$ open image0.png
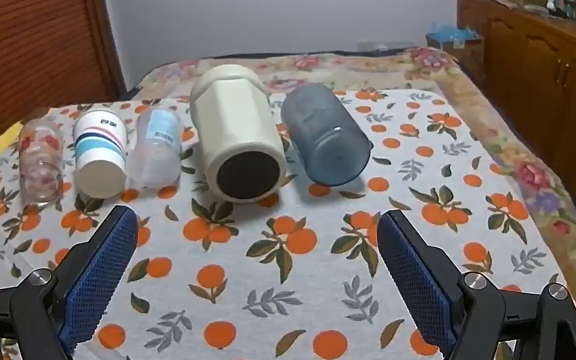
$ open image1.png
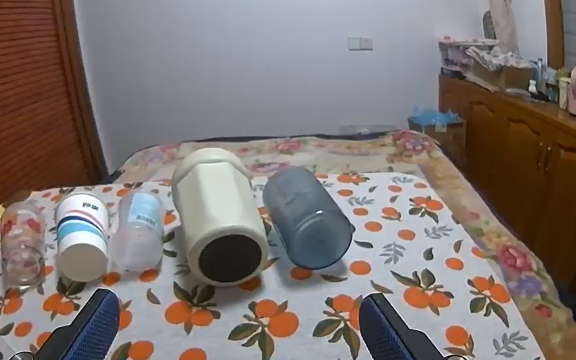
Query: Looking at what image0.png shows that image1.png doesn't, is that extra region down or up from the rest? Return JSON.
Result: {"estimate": "down"}
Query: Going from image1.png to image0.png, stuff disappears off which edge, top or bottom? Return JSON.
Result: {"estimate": "top"}
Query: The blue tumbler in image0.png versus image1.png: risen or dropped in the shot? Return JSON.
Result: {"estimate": "risen"}
